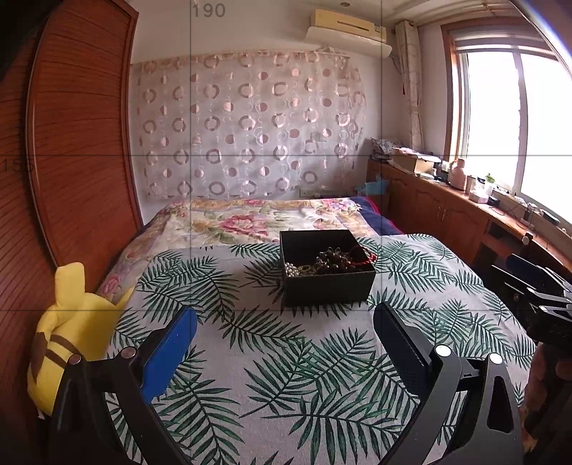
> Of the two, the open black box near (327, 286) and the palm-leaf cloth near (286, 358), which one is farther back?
Of the open black box near (327, 286) and the palm-leaf cloth near (286, 358), the more remote from the camera is the open black box.
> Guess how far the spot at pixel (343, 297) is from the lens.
The estimated depth of the spot at pixel (343, 297) from the camera is 0.303 meters.
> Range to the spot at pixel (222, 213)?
The spot at pixel (222, 213) is at a depth of 1.316 meters.
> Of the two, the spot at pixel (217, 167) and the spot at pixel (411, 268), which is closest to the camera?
Between the spot at pixel (217, 167) and the spot at pixel (411, 268), the lens is nearest to the spot at pixel (411, 268).
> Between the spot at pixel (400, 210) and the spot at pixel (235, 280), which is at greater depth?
Of the spot at pixel (400, 210) and the spot at pixel (235, 280), the more distant from the viewpoint is the spot at pixel (400, 210).
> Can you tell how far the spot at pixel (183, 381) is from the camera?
From where the picture was taken, the spot at pixel (183, 381) is about 0.194 meters away.
